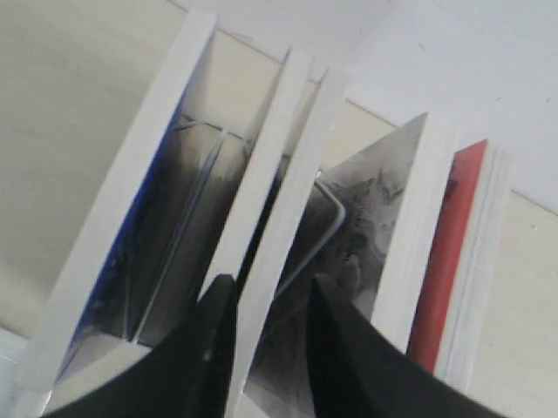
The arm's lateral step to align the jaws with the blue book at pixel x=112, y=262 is 5.9 cm to the left.
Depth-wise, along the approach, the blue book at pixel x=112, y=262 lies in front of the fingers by 3.6 cm.
